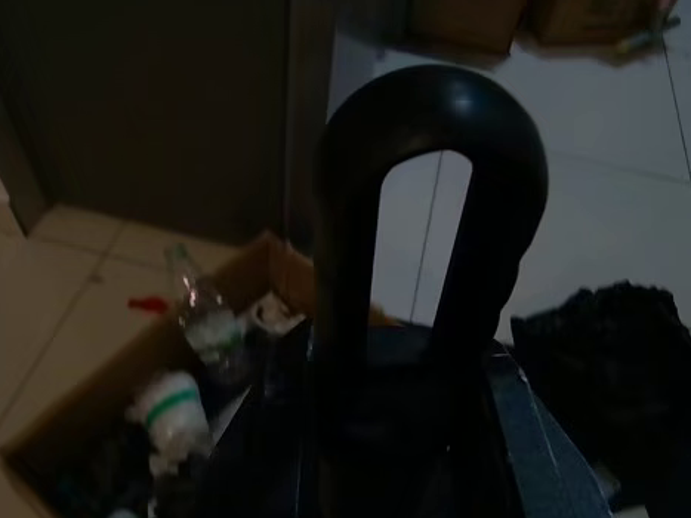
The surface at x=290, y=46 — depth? The camera is 66.2 cm from the surface at x=290, y=46.
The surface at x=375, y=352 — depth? The camera is 8.9 cm from the surface at x=375, y=352.
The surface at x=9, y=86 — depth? The camera is 81.6 cm from the surface at x=9, y=86.
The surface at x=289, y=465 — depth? The camera is 6.9 cm from the surface at x=289, y=465.
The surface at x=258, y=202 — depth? The camera is 86.5 cm from the surface at x=258, y=202.
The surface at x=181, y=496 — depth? The camera is 61.1 cm from the surface at x=181, y=496.
